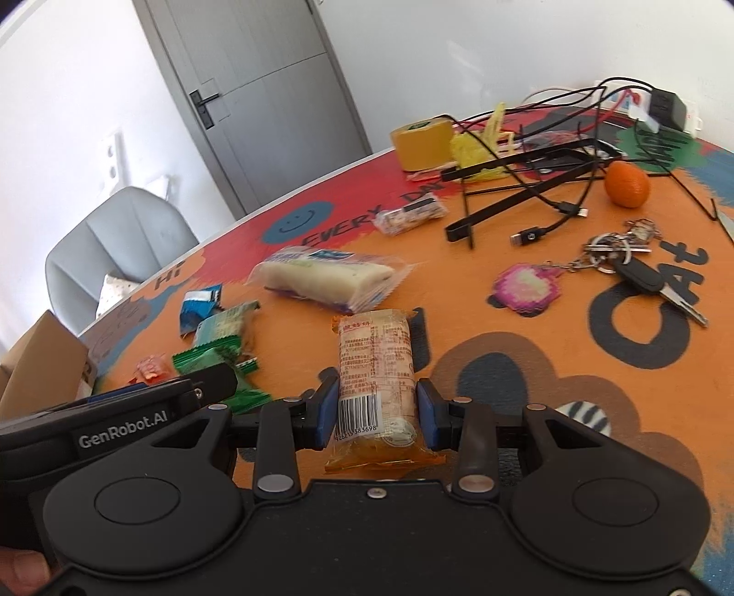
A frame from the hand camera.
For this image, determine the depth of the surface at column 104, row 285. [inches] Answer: 27.7 inches
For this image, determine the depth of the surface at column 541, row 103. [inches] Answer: 20.4 inches
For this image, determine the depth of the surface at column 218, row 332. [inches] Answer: 9.2 inches
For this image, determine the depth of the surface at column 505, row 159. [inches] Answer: 12.6 inches
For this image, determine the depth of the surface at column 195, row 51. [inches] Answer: 47.6 inches
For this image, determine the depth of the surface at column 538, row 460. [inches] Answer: 2.6 inches
